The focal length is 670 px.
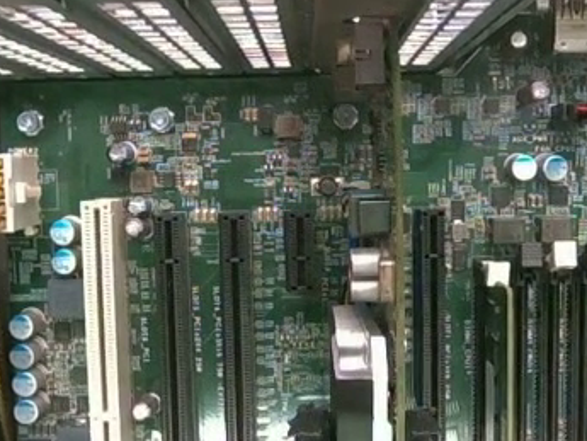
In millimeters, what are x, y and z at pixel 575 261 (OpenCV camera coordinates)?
(84, 12, 195)

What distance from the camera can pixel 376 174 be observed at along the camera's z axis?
0.698 feet

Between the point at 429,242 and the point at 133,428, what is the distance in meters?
0.113

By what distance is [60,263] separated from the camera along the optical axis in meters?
0.213

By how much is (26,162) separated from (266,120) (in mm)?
74

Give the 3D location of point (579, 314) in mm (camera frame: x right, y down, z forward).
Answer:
(92, 30, 212)

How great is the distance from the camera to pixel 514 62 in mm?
210

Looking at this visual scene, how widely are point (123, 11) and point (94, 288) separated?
104 mm

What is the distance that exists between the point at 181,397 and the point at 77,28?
0.126 metres

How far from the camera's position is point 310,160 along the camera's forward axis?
0.215 metres

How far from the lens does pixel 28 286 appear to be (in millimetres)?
220

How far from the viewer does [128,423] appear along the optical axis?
0.714ft

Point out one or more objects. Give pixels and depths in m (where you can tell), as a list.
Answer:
- gpu (361,387)
- motherboard (261,148): 0.215 m
- white connector (97,319): 0.208 m
- long black connectors (235,319): 0.218 m
- memory sockets (533,353): 0.215 m

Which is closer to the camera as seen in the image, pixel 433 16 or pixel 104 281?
pixel 433 16

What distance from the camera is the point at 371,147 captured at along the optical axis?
214 millimetres

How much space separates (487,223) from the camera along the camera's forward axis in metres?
0.213

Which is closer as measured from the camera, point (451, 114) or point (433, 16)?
point (433, 16)
